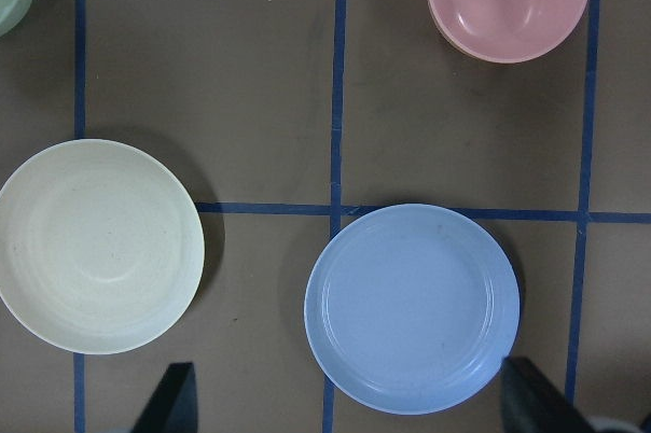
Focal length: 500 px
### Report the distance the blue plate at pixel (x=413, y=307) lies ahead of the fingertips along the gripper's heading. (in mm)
322 millimetres

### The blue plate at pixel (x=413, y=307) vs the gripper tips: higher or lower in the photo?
higher

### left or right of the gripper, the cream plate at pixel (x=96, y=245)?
left

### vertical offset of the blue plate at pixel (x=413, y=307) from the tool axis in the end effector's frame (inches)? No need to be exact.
3 inches down

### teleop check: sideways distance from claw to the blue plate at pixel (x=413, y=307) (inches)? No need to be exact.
4 inches to the right

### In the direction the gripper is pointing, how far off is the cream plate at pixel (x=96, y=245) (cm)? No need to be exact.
32 centimetres

